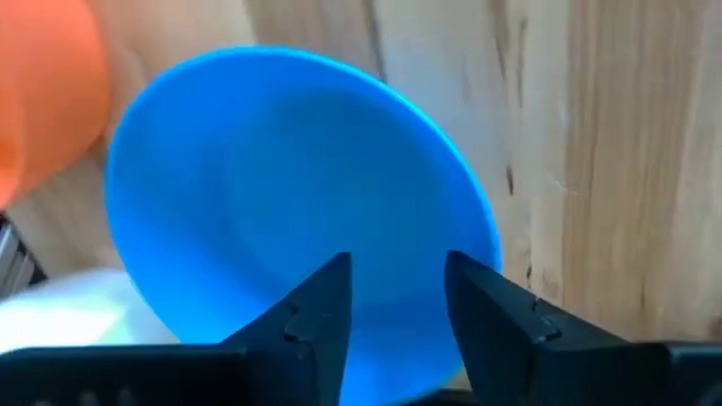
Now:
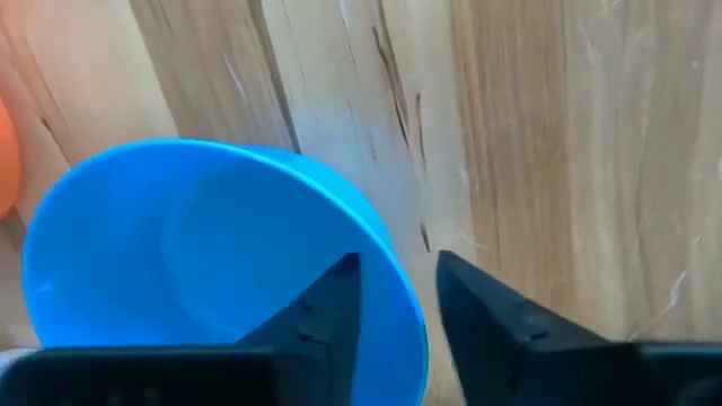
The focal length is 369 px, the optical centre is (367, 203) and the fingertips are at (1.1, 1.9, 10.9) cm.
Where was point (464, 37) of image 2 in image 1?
out of view
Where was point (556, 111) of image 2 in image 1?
[687, 37]
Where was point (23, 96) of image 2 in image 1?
[114, 19]
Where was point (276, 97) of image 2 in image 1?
[366, 19]
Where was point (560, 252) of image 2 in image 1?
[660, 203]
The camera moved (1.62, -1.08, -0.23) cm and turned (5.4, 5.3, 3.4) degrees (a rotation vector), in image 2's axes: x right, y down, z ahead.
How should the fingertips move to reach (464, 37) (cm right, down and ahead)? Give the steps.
In image 1: out of view, so can't triangulate
Depth by eye ~ 10.9 cm
Right of the camera = (x - centre x) * depth / focal length = (464 - 367) * 10.9 / 369 = 2.9 cm
Down from the camera = (y - centre y) * depth / focal length = (37 - 203) * 10.9 / 369 = -4.9 cm
Offset = (right, down, depth) - fingertips = (2.9, -4.9, 10.9) - (1.1, 1.9, 10.9) = (1.8, -6.8, 0.0) cm
Would closing now pinch that exact spot? no
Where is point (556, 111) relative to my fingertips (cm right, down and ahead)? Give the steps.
In image 1: (687, 37)
Lens distortion: small
Without the rotation = (687, 37) rotated by (-5.4, -5.3, -3.4) degrees = (613, 71)
Shift in x = 613 - 556 = 57 px
Pixels from centre = 613 - 367 = 246 px
Depth = (focal length * move right - pixels from centre * move ahead) / shift = (369 * 1.62 - 246 * (-0.23)) / 57 = (597.78 - (-56.58)) / 57 = 654.36 / 57 = 11.5 cm
Right of the camera = (x - centre x) * depth / focal length = (556 - 367) * 11.5 / 369 = 5.9 cm
Down from the camera = (y - centre y) * depth / focal length = (111 - 203) * 11.5 / 369 = -2.9 cm
Offset = (right, down, depth) - fingertips = (5.9, -2.9, 11.5) - (1.1, 1.9, 10.9) = (4.8, -4.8, 0.6) cm
Would closing now pinch that exact spot? no
